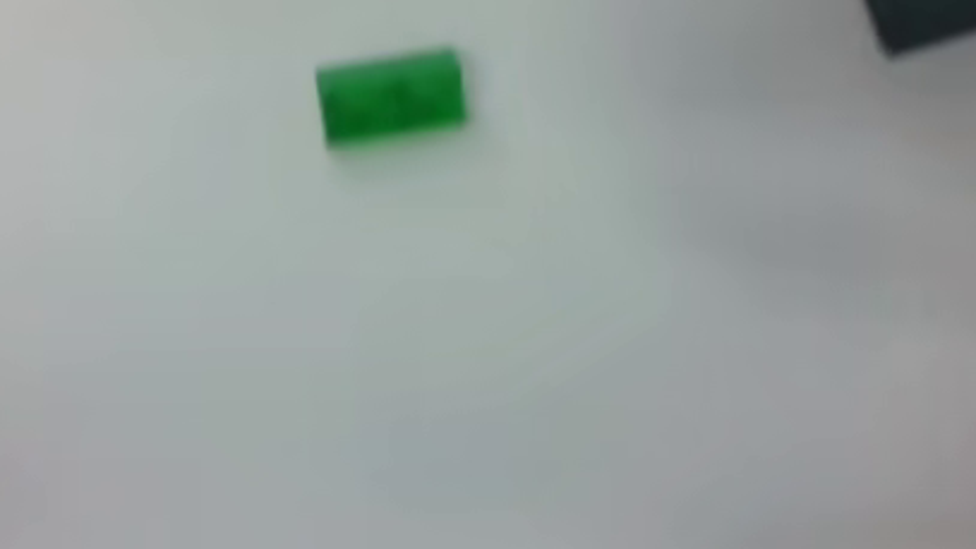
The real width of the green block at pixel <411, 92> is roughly 17 millimeters.
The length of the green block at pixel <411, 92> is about 30 millimeters.
